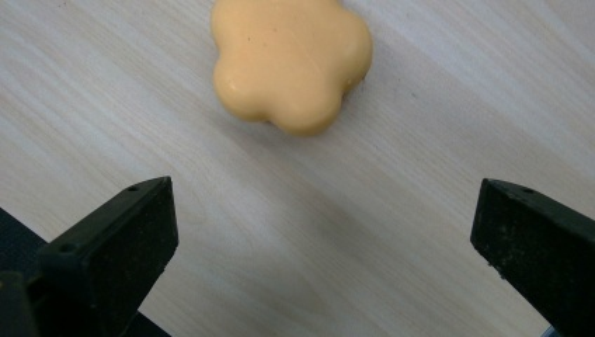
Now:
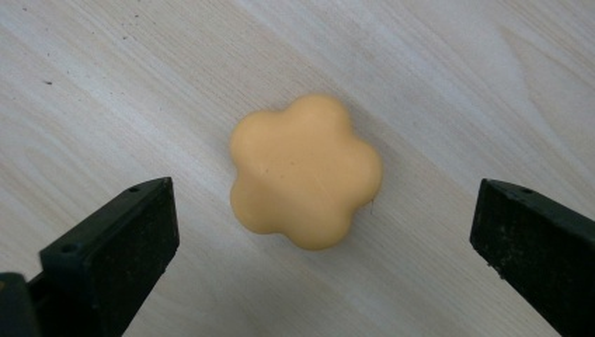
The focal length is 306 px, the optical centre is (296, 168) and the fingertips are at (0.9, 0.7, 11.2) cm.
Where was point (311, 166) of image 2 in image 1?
[294, 32]
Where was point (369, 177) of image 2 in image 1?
[357, 46]
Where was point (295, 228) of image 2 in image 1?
[281, 103]
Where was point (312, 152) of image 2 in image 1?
[295, 18]
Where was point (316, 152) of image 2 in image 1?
[299, 18]
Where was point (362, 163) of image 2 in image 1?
[348, 29]
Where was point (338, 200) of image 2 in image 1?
[325, 68]
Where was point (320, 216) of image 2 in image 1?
[307, 88]
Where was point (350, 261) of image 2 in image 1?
[344, 165]
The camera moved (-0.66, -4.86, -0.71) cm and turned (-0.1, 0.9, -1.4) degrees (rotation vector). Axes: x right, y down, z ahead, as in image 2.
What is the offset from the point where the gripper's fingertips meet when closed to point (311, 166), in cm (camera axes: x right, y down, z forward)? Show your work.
Same point in image 1: (294, 32)
Lens distortion: small
With the camera's turn undone = (294, 32) rotated by (0.1, -0.9, 1.4) degrees = (293, 31)
Disparity in y = 31 - 166 = -135 px
Pixels from centre = 31 - 168 = -137 px
Depth = (focal length * move down - pixels from centre * move ahead) / disparity = (306 * (-4.86) - (-137) * (-0.71)) / (-135) = (-1487.16 - 97.27) / (-135) = -1584.43 / (-135) = 11.7 cm
Right of the camera = (x - centre x) * depth / focal length = (311 - 296) * 11.7 / 306 = 0.6 cm
Down from the camera = (y - centre y) * depth / focal length = (166 - 168) * 11.7 / 306 = -0.1 cm
Offset = (right, down, depth) - fingertips = (0.6, -0.1, 11.7) - (0.9, 0.7, 11.2) = (-0.3, -0.8, 0.5) cm
Between the fingers? maybe
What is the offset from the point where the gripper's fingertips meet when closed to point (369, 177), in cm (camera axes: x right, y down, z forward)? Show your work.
Same point in image 1: (357, 46)
Lens distortion: small
With the camera's turn undone = (357, 46) rotated by (0.1, -0.9, 1.4) degrees = (355, 47)
Disparity in y = 47 - 177 = -130 px
Pixels from centre = 47 - 168 = -121 px
Depth = (focal length * move down - pixels from centre * move ahead) / disparity = (306 * (-4.86) - (-121) * (-0.71)) / (-130) = (-1487.16 - 85.91) / (-130) = -1573.07 / (-130) = 12.1 cm
Right of the camera = (x - centre x) * depth / focal length = (369 - 296) * 12.1 / 306 = 2.9 cm
Down from the camera = (y - centre y) * depth / focal length = (177 - 168) * 12.1 / 306 = 0.4 cm
Offset = (right, down, depth) - fingertips = (2.9, 0.4, 12.1) - (0.9, 0.7, 11.2) = (2.0, -0.3, 0.9) cm
Between the fingers? maybe
